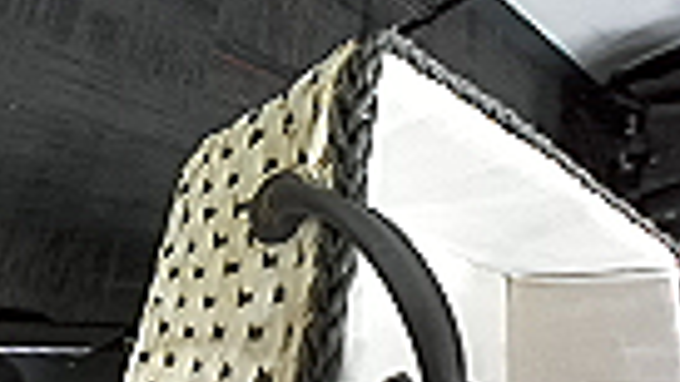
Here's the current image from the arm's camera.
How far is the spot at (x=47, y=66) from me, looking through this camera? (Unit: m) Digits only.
0.746
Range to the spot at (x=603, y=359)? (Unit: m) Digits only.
0.395
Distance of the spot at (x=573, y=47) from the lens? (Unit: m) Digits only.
1.837
